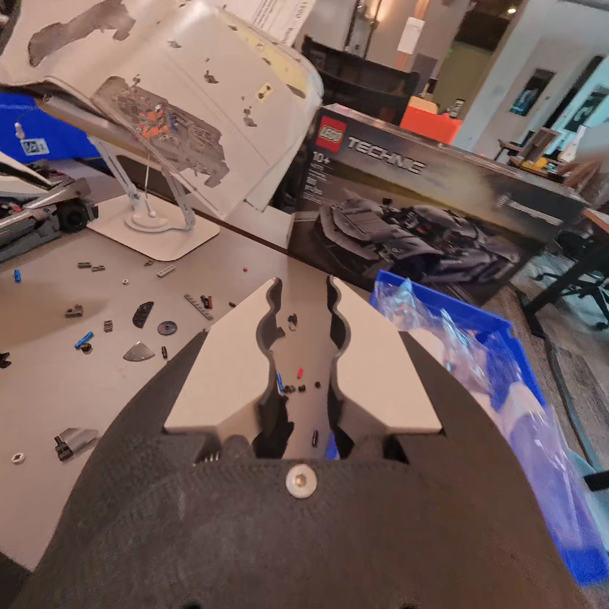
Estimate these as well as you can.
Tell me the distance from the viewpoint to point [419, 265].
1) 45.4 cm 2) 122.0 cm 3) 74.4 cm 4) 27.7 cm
1) 45.4 cm
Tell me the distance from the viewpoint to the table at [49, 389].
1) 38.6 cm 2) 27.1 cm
2) 27.1 cm
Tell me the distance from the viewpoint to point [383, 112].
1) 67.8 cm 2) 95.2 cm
2) 95.2 cm
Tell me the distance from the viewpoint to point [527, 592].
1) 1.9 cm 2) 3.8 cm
2) 3.8 cm
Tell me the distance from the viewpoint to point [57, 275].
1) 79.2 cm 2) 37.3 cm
2) 37.3 cm
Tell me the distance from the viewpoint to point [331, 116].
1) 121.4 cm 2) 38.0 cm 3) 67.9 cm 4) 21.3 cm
2) 38.0 cm
